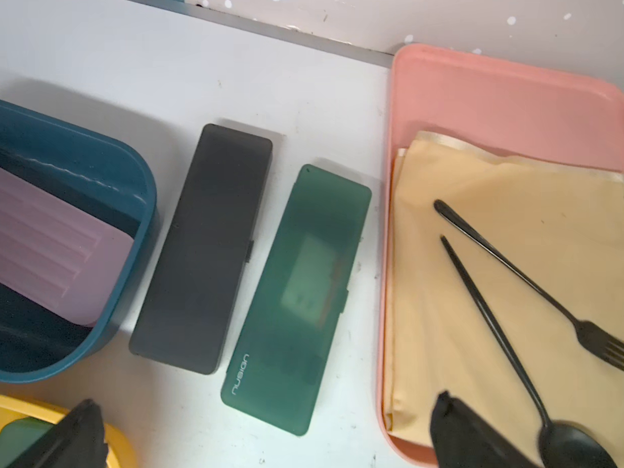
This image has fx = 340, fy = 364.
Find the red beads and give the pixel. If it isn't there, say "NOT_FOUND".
NOT_FOUND

Find a blue tub and give the pixel. If it isn't there, say "NOT_FOUND".
(127, 168)

Point to a black spoon, then give the depth in inches. If it isn't there, say "NOT_FOUND".
(517, 368), 11.1 inches

Check whether the camera can see a black case. Return a boolean.
True

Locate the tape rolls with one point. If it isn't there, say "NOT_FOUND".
NOT_FOUND

